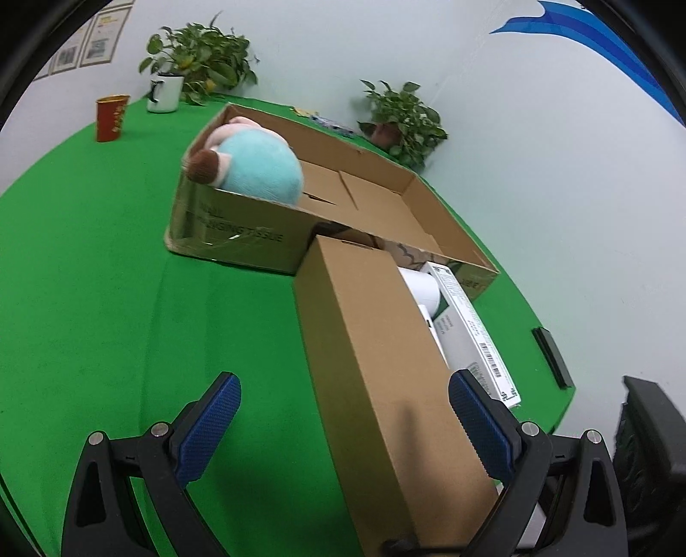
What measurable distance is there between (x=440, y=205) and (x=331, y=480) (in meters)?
0.54

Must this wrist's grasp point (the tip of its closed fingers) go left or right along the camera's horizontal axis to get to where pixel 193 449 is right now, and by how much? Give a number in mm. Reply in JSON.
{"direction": "left", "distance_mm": 46}

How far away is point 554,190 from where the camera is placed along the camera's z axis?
592mm

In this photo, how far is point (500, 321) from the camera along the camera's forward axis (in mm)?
457

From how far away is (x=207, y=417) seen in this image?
0.07m

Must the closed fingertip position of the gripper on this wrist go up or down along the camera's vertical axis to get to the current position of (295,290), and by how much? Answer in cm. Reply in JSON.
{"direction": "up", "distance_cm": 4.1}

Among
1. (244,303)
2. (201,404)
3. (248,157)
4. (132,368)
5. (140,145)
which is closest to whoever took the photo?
(201,404)

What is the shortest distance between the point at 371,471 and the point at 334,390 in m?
0.06

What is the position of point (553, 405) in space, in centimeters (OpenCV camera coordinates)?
(41.4, 21.3, 36.4)

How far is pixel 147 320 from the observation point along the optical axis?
16.2 centimetres

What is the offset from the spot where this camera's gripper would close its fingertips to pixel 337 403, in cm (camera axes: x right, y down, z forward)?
(-0.4, 3.9, 4.3)

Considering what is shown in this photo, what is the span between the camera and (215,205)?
0.18 metres

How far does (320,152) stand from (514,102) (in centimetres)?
87.9

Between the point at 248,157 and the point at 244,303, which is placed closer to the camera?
the point at 248,157

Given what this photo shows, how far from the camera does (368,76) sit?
3.104 feet

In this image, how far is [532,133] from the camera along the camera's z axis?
0.62 meters

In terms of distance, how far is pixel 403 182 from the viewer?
59.7 cm

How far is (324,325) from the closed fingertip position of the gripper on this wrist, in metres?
0.07

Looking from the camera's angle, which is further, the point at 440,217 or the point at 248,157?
the point at 440,217

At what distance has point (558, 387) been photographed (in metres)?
0.42

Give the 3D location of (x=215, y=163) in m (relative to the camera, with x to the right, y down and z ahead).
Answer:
(-0.091, -0.095, 0.155)

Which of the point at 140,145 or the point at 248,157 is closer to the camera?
the point at 248,157

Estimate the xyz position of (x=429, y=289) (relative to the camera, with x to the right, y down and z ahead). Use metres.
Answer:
(0.094, -0.008, 0.277)

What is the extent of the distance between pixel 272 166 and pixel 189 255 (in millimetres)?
112

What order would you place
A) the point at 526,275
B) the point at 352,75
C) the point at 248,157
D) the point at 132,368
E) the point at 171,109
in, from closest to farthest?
the point at 132,368, the point at 248,157, the point at 171,109, the point at 526,275, the point at 352,75

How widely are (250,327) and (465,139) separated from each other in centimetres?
114.6

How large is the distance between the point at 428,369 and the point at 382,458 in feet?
0.26
